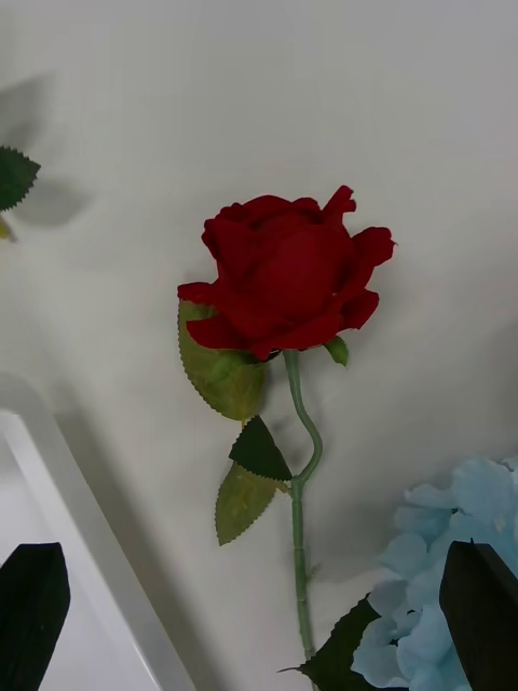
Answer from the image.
Find the distance between the table located at (260, 96) and the camera. Give it in centimetres.
21.6 cm

If I'm looking through this camera, how far away is the spot at pixel (439, 656)? Give it in centimetres.
14.6 cm

Range to the spot at pixel (477, 166)? Give it in centimetres.
21.4 cm

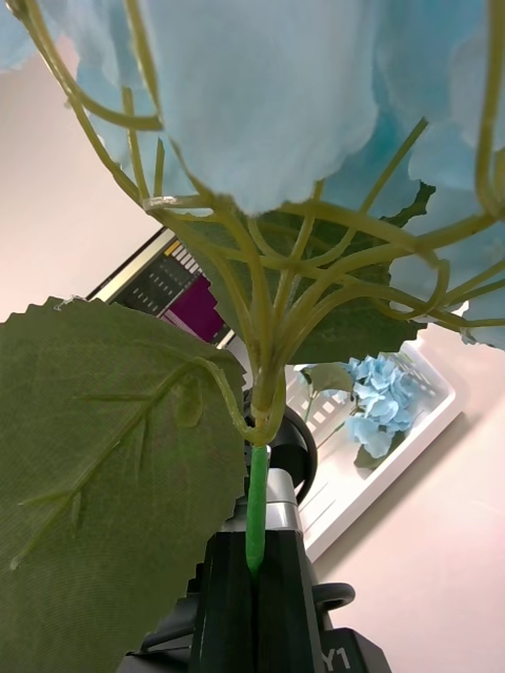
Find the distance between the blue flower located at (380, 400) and the camera. Give it in centimetres.
55.4 cm

If I'm looking through this camera, how far away is the spot at pixel (458, 463)? Give it in centimetres.
47.6 cm

Range to the spot at pixel (321, 513)? Give it in centimetres.
59.4 cm

